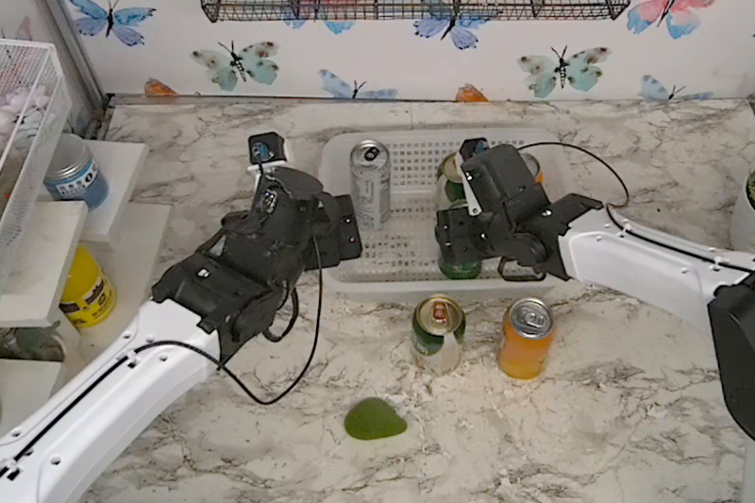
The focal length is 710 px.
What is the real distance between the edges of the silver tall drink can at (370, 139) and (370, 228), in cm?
14.0
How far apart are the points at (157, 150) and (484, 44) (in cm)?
56.8
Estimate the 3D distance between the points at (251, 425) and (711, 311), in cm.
59.1
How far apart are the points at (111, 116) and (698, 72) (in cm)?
100.2
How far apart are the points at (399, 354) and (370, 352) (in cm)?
3.9
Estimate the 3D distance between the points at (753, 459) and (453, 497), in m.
0.368
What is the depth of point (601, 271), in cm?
63.9
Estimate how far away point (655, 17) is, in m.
1.133
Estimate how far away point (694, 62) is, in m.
1.193
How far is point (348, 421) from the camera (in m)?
0.872
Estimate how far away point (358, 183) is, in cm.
96.8
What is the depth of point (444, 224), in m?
0.875
